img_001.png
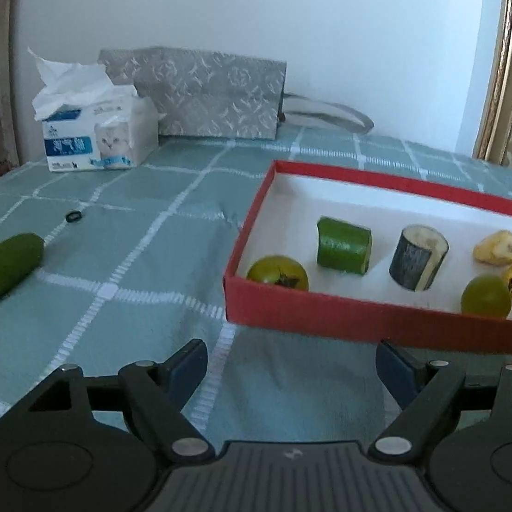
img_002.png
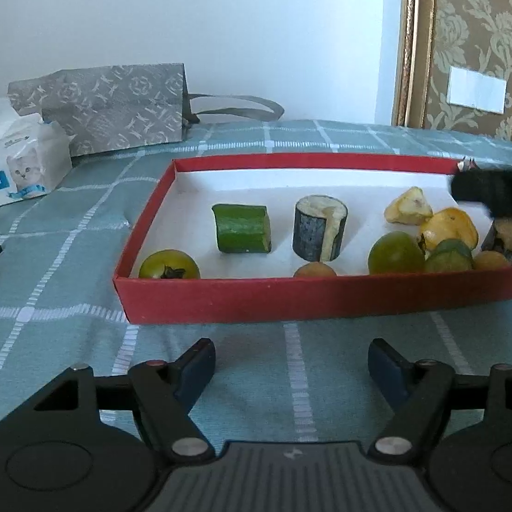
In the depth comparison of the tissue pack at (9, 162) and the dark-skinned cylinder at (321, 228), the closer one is the dark-skinned cylinder.
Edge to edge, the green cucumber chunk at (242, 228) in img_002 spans 1.4 inches.
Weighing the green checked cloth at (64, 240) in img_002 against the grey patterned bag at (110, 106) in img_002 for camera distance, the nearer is the green checked cloth.
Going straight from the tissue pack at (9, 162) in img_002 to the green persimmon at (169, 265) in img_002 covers 12.3 inches.
